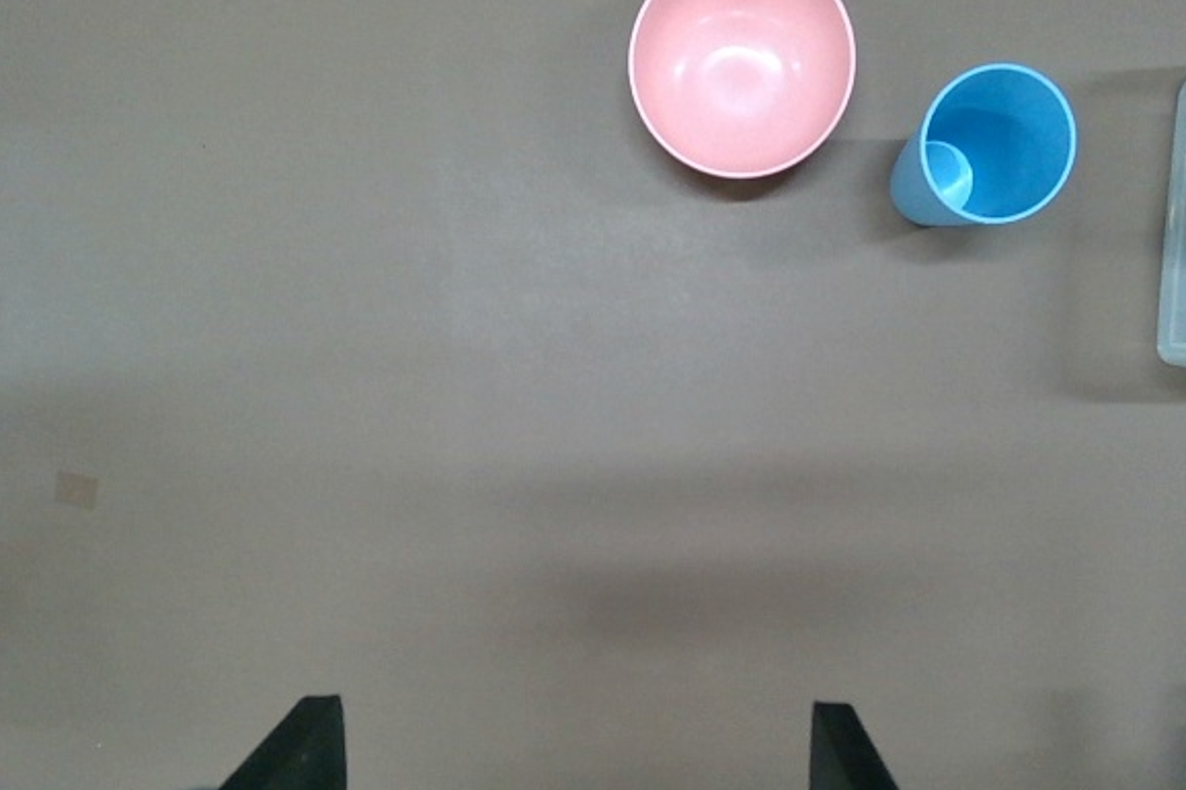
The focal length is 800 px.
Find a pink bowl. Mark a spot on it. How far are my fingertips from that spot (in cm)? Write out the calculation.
Where the fingertips would meet: pixel (584, 719), depth ≈ 16.4 cm
Pink bowl: pixel (743, 42), depth ≈ 50.7 cm
Ahead = object depth - fingertip depth = 50.7 - 16.4 = 34.3 cm
Right of the fingertips ≈ 7.9 cm
Down from the fingertips ≈ -30.9 cm
Straight-line distance = sqrt(ahead^2 + right^2 + down^2) = sqrt(34.3^2 + 7.9^2 + (-30.9)^2) = 46.8 cm
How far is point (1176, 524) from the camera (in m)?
0.549
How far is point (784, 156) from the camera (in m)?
0.490
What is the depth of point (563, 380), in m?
0.549
